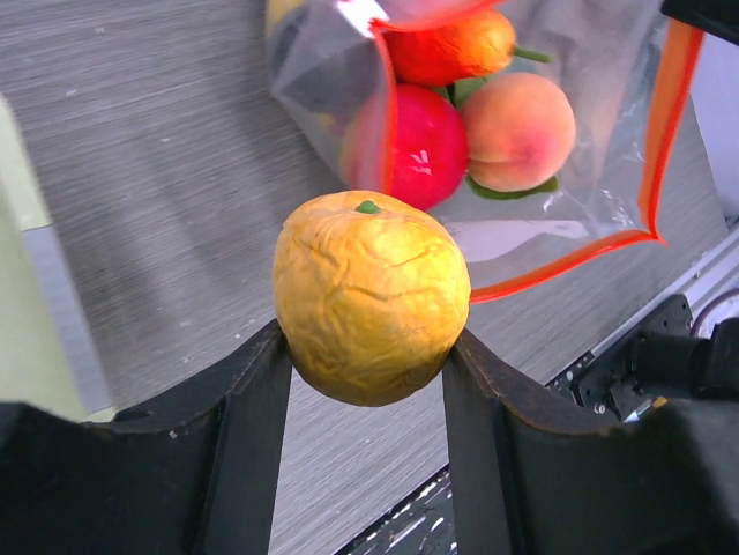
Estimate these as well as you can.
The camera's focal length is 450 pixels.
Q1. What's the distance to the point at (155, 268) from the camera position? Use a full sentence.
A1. The point at (155, 268) appears at a camera distance of 27.6 centimeters.

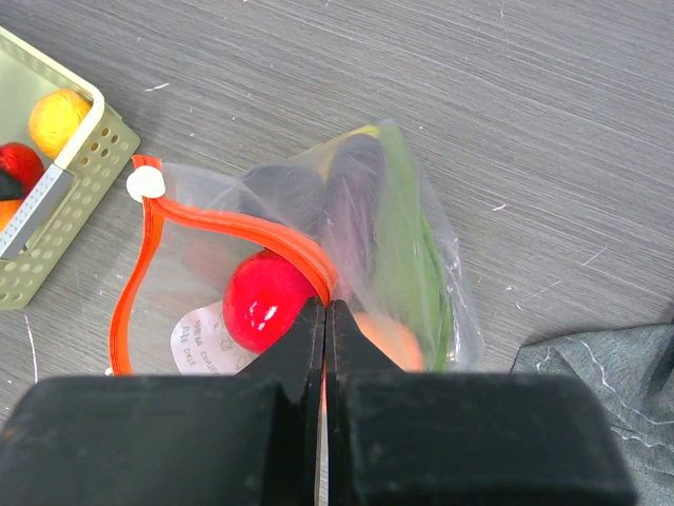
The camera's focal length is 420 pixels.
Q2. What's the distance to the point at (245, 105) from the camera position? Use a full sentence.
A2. The point at (245, 105) appears at a camera distance of 39.3 centimeters.

